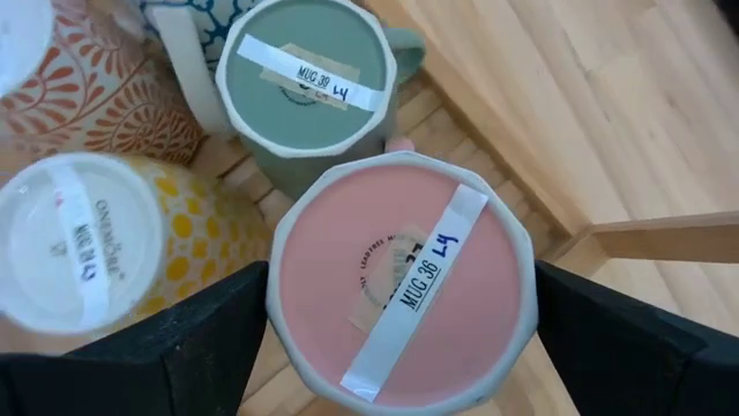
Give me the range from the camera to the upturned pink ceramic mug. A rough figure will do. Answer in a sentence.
As far as I can tell, the upturned pink ceramic mug is 10 cm from the camera.
